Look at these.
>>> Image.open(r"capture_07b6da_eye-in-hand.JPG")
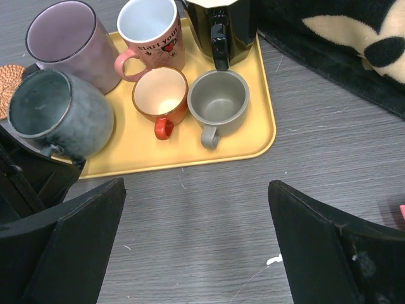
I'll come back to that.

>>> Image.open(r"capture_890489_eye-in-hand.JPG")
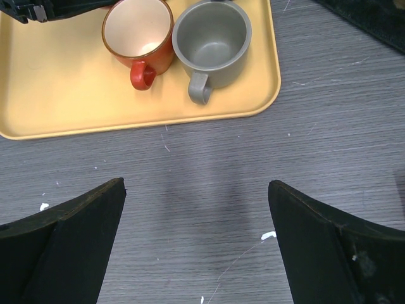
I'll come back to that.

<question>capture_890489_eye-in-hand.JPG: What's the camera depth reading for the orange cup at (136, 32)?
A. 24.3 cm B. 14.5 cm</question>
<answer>A</answer>
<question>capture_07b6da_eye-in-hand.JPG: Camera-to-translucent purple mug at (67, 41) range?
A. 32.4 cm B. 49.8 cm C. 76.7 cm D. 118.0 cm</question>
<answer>A</answer>
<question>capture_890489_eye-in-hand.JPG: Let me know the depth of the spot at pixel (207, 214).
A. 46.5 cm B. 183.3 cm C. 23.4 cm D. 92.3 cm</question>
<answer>C</answer>
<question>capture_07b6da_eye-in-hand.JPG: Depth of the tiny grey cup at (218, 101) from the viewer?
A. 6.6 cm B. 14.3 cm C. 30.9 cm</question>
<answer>C</answer>
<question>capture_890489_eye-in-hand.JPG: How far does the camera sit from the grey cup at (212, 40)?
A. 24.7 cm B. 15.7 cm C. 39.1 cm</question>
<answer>A</answer>
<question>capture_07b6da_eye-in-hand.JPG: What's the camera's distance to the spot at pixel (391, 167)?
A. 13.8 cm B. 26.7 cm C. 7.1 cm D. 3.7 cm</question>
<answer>B</answer>
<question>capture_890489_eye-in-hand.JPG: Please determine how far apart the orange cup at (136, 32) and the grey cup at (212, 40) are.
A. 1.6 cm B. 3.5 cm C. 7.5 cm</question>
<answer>C</answer>
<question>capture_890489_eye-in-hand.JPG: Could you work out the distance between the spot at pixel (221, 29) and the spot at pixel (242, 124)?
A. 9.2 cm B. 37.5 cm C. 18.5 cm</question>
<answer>A</answer>
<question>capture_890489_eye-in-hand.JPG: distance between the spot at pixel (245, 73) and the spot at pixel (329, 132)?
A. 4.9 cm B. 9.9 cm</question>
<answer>B</answer>
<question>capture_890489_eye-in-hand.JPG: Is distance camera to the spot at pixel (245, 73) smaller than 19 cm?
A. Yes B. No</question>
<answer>B</answer>
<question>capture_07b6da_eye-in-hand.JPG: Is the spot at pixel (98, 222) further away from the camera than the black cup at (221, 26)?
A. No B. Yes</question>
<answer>A</answer>
